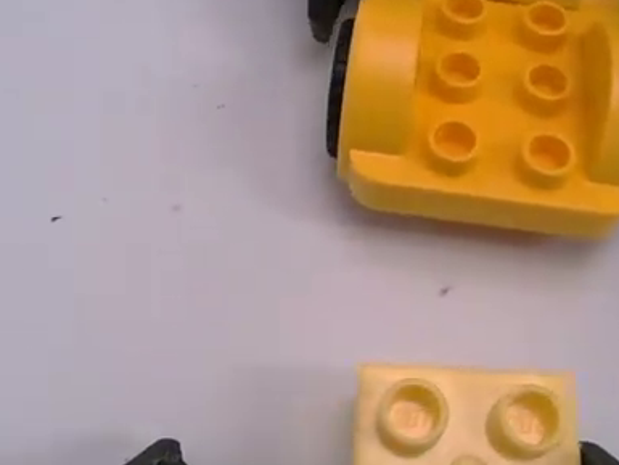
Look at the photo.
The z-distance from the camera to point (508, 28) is 12.2 centimetres.
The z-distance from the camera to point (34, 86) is 14.4 centimetres.
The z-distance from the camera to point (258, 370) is 11.2 centimetres.
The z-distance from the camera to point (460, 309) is 11.6 centimetres.
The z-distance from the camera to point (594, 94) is 10.8 centimetres.
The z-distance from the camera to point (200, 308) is 11.8 centimetres.
